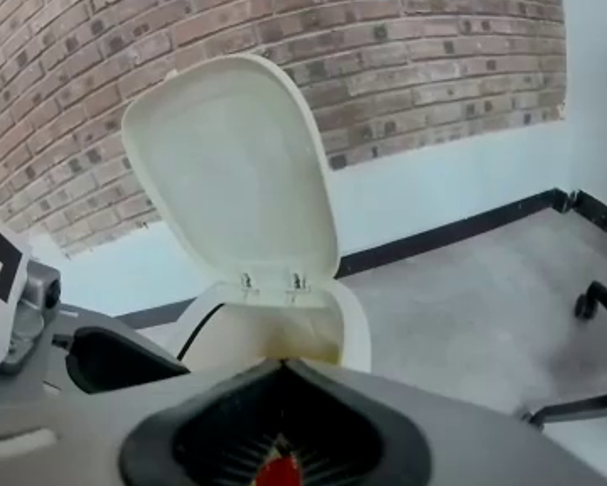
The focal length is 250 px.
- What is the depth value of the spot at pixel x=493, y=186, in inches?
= 29.5
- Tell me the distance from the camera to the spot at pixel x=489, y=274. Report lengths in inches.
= 27.9
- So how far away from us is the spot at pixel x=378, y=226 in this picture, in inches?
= 30.1
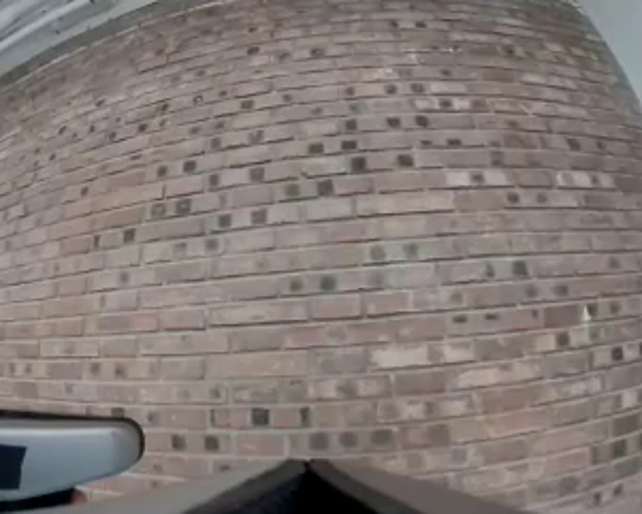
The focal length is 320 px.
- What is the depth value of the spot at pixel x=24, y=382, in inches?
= 26.8
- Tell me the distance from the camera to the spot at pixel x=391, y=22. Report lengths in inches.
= 36.6
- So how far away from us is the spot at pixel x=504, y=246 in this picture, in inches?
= 27.4
